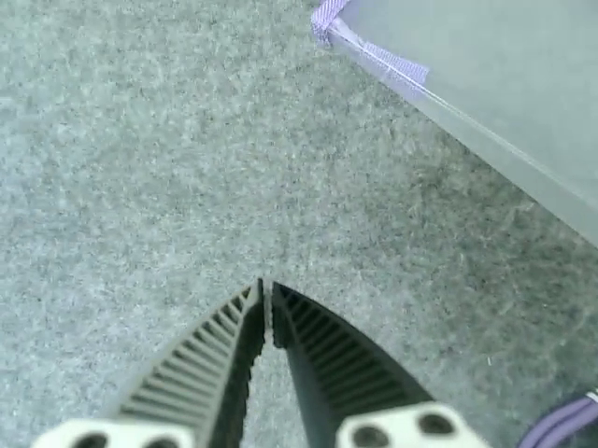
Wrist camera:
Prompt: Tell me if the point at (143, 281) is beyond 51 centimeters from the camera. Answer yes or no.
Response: no

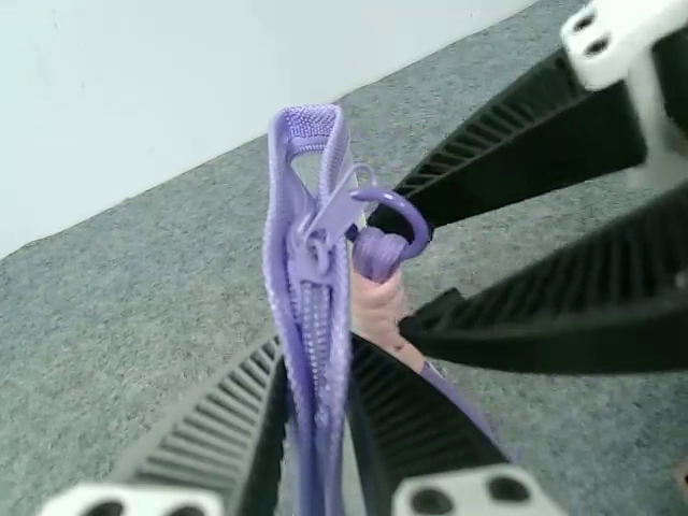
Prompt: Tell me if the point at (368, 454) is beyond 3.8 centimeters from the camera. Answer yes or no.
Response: yes

